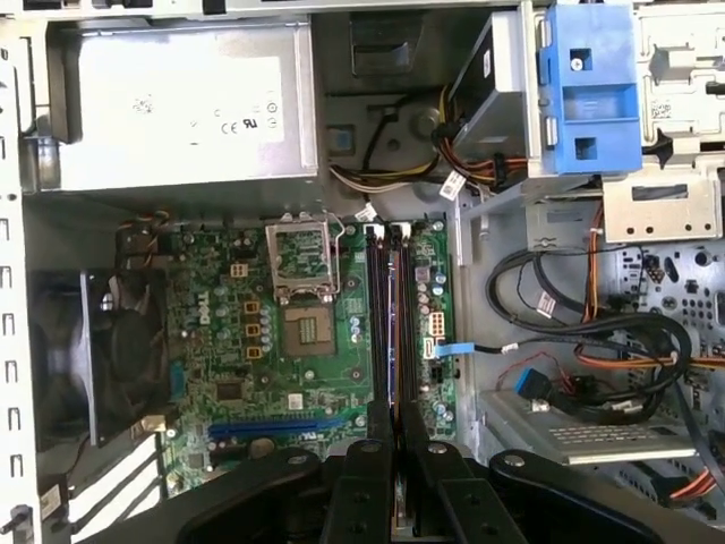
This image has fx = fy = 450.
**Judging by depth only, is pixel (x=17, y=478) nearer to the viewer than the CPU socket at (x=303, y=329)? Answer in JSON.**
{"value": true}

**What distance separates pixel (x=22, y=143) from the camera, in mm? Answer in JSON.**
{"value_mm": 210}

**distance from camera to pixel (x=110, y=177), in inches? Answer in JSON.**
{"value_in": 8.8}

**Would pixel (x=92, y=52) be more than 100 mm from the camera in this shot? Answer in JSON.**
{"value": true}

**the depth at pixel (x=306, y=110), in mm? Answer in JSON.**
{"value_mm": 225}

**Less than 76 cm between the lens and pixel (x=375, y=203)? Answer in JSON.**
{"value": true}

